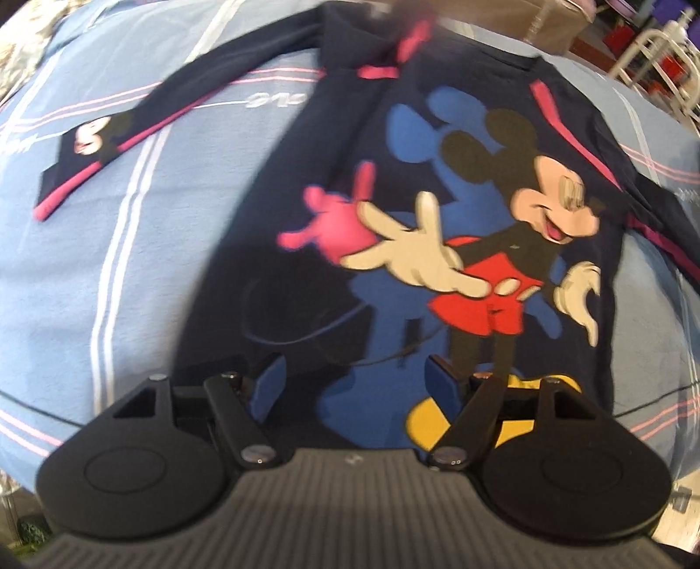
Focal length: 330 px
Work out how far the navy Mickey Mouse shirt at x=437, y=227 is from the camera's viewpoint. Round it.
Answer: 24 cm
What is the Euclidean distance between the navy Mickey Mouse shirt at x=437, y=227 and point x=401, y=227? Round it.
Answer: 3 cm
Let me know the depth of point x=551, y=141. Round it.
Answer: 28 cm
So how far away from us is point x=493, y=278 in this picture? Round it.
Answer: 24 cm
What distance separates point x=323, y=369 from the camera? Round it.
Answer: 21 cm
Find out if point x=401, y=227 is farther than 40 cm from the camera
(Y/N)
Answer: N
